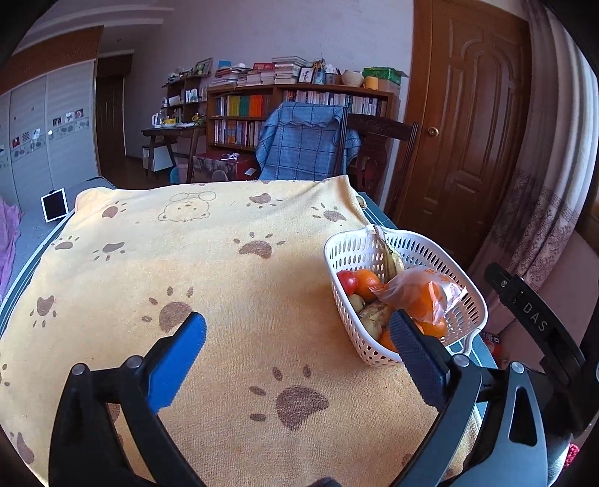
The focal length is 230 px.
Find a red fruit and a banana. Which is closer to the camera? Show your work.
Red fruit: at (347, 281), depth ≈ 23.8 cm
Banana: at (391, 258), depth ≈ 26.6 cm
Depths: 23.8 < 26.6
Closer: red fruit
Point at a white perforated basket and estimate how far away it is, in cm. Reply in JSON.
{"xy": [365, 245], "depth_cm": 27.2}
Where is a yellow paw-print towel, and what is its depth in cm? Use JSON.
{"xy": [225, 269], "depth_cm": 28.6}
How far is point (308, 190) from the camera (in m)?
0.498
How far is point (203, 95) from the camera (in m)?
1.954
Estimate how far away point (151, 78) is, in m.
2.497
